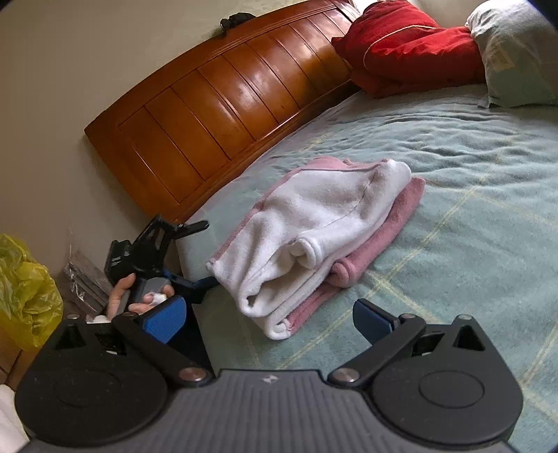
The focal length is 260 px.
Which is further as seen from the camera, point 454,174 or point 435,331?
point 454,174

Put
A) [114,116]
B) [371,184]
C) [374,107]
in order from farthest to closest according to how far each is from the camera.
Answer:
1. [114,116]
2. [374,107]
3. [371,184]

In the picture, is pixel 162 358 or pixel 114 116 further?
pixel 114 116

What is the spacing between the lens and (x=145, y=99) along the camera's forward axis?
808 millimetres

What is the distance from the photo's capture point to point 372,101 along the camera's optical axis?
2.455 ft

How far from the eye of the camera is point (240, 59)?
2.871 ft

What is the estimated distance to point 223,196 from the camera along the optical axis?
810mm

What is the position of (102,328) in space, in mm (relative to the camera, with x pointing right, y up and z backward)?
(-62, -33, -78)

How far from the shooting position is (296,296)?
9.31 inches

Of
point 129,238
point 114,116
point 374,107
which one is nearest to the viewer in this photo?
point 374,107

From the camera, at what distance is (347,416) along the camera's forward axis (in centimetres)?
4.2

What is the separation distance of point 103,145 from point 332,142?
2.682 feet

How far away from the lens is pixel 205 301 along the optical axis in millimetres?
398

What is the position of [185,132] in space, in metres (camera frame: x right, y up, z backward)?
(-0.313, 0.395, -0.869)

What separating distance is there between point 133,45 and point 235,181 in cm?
78.4

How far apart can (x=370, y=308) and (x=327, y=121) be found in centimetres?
88.3

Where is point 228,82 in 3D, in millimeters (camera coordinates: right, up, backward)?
(-164, 614, -880)

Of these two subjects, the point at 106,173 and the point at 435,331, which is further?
the point at 106,173

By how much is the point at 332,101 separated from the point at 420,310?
1090 millimetres

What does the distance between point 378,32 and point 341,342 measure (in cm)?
96.5

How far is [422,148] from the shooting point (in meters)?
0.359

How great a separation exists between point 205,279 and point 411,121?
0.517m

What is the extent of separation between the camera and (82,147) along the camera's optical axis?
2.659ft
